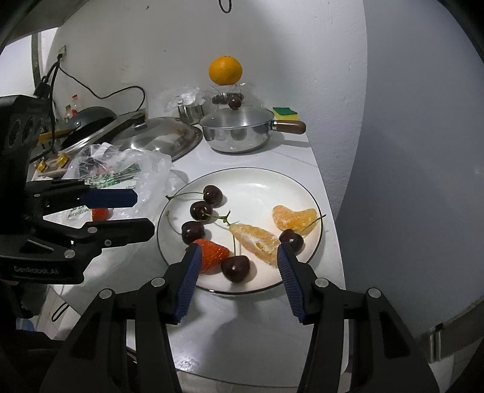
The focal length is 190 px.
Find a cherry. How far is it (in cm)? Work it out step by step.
Location: (235, 267)
Edges: (220, 269), (250, 269)
Size in the image = 250 - 220 = 30 px
Physical size ~ 2.7 cm
Distance = focal length * physical size / size in the image = 190 * 2.7 / 30 = 17.1 cm
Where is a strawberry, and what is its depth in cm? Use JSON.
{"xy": [213, 252], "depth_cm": 16.9}
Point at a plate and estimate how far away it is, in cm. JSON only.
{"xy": [257, 181], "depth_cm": 26.8}
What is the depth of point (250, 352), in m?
0.120
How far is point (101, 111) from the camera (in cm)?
54.0
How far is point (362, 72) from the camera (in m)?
0.433
